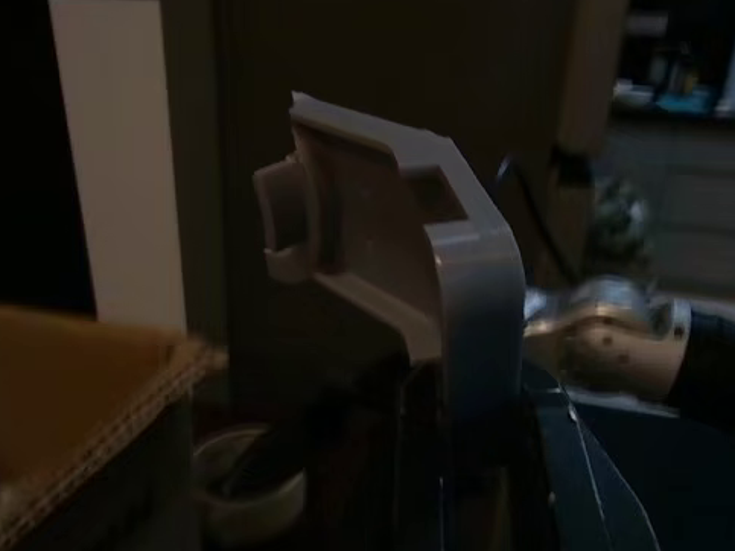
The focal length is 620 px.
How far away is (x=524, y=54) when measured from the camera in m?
0.81

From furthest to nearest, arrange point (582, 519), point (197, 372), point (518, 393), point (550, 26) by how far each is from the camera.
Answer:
1. point (550, 26)
2. point (197, 372)
3. point (518, 393)
4. point (582, 519)

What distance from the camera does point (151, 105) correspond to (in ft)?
2.67

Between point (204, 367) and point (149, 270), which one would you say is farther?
point (149, 270)

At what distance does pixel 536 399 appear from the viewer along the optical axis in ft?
0.28

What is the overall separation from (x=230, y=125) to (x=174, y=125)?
0.12 meters

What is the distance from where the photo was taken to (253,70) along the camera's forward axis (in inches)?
35.32

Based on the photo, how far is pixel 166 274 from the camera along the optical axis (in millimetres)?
863

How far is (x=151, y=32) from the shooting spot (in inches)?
31.29

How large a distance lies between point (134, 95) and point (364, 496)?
0.83m

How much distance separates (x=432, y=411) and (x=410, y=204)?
5.0 cm

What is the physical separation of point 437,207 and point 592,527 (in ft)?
0.19

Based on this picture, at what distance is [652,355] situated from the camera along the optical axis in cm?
27.8

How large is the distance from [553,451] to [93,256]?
887 millimetres

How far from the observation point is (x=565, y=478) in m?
0.07

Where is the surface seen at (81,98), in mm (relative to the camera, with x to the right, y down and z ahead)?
(-366, -227, 830)

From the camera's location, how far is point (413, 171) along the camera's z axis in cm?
10.6

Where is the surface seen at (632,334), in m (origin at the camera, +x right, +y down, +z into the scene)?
(0.122, 0.027, 0.281)

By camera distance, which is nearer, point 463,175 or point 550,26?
point 463,175

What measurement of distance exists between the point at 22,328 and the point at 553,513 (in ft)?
1.06

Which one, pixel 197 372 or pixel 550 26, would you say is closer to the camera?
pixel 197 372

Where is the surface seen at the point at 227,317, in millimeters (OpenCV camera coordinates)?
(-218, 66, 993)

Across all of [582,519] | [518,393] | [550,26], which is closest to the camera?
[582,519]
